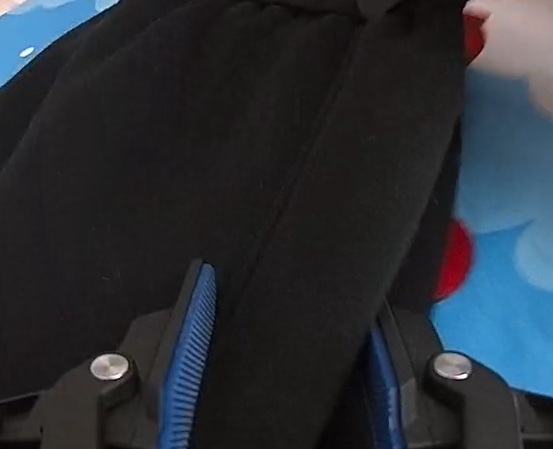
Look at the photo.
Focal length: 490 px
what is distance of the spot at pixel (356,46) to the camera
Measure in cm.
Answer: 17.9 cm
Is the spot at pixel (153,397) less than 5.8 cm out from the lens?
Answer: no
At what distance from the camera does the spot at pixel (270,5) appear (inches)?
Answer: 8.4 in
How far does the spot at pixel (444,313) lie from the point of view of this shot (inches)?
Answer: 5.5 in
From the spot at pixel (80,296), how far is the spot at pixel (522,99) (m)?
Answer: 0.192 m
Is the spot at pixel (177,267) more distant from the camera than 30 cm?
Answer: no
